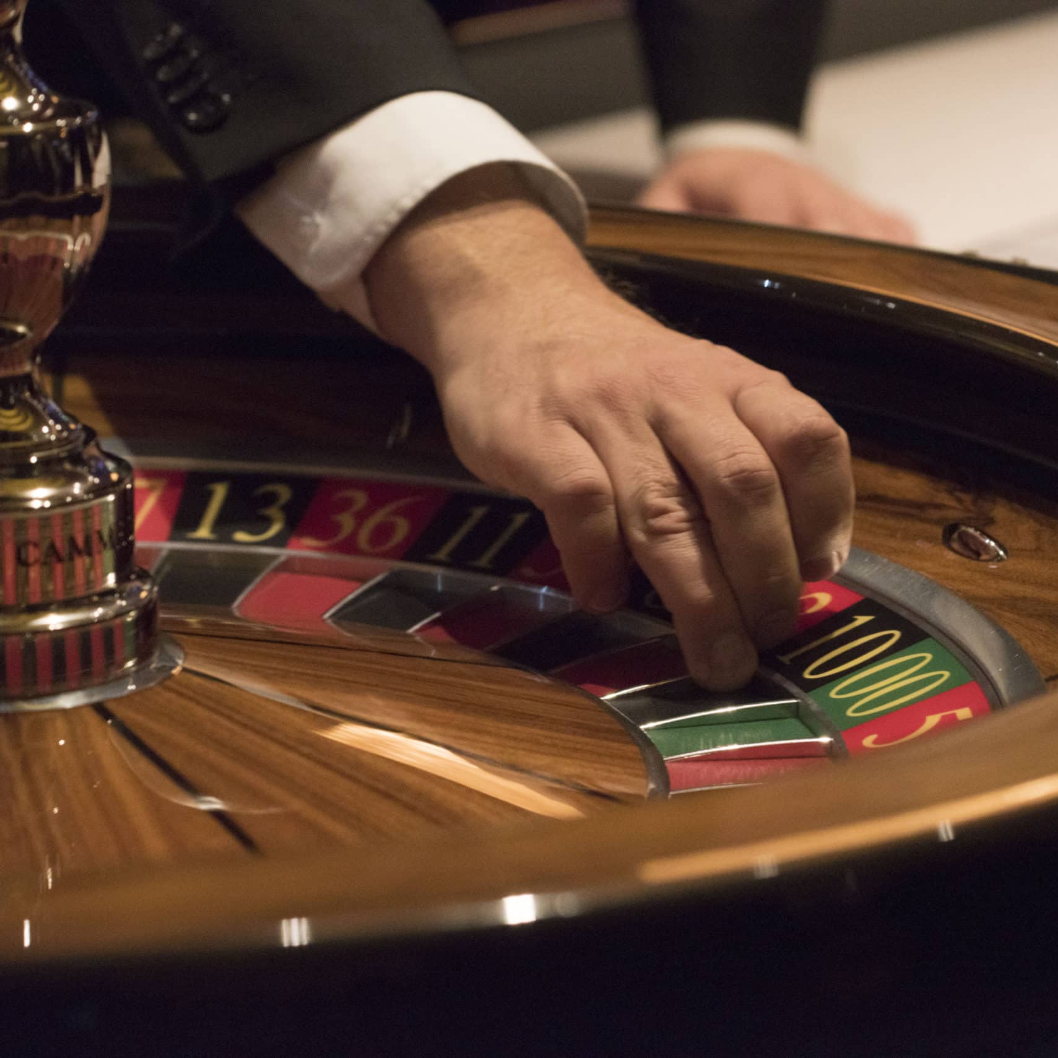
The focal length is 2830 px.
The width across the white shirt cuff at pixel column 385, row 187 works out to 9.2 cm.
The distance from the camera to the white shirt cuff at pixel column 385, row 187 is 88.8 cm.
